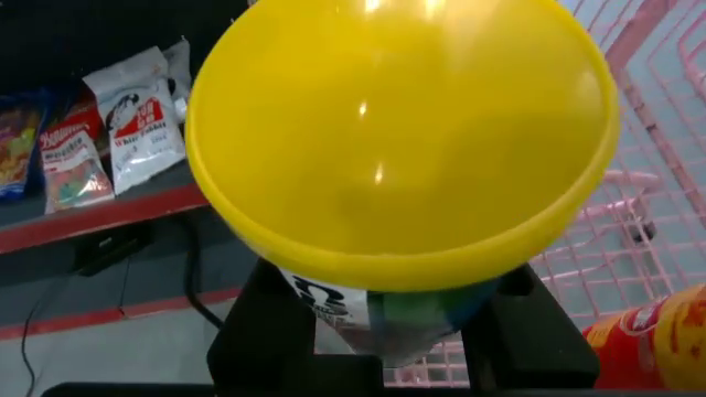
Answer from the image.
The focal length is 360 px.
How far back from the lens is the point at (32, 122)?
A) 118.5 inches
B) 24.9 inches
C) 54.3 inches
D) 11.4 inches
B

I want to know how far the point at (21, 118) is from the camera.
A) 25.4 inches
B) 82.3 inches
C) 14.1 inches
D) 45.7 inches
A

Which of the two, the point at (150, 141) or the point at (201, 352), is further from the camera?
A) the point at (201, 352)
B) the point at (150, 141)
A

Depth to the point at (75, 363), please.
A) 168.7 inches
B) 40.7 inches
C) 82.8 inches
B

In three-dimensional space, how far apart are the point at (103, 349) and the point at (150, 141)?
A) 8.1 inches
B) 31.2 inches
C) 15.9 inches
B

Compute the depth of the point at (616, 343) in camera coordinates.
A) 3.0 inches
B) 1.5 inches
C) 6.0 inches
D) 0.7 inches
C

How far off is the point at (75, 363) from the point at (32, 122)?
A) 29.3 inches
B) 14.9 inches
A

